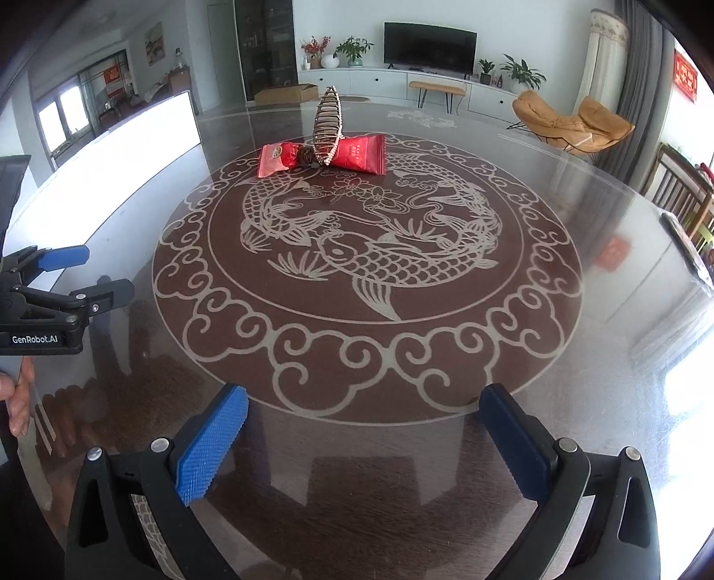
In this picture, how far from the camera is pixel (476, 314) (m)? Pixel (476, 314) sits about 0.135 m away.
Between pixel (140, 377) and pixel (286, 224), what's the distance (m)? Around 0.138 m.
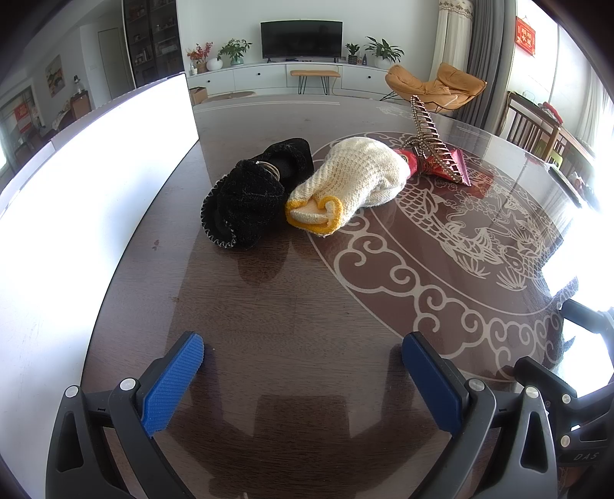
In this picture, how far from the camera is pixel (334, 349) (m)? Pixel (334, 349) sits about 0.114 m away.
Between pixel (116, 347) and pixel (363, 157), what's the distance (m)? Around 0.208 m.
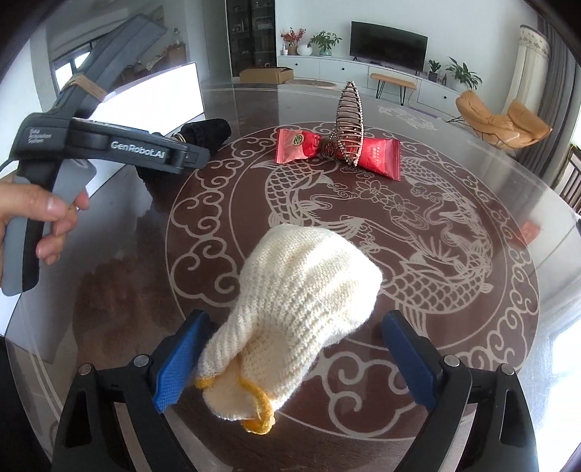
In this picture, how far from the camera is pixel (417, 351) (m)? Pixel (417, 351) sits about 0.070 m away.
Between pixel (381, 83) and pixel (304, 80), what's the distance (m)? Around 0.879 m.
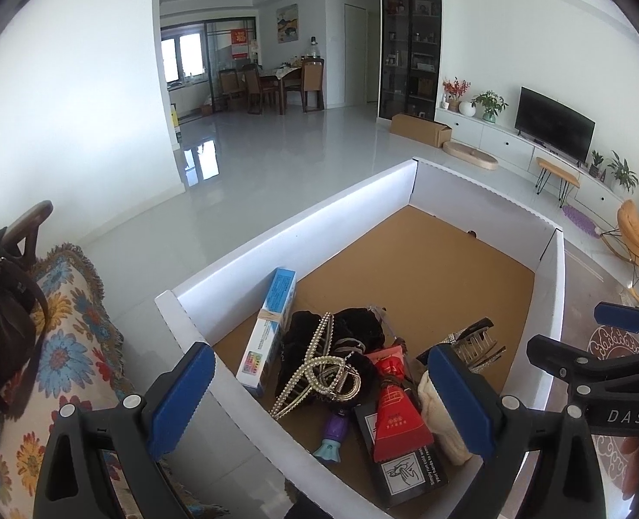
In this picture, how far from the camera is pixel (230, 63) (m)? Pixel (230, 63) sits about 3.253 m away.
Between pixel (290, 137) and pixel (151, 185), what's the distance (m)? Around 1.487 m.
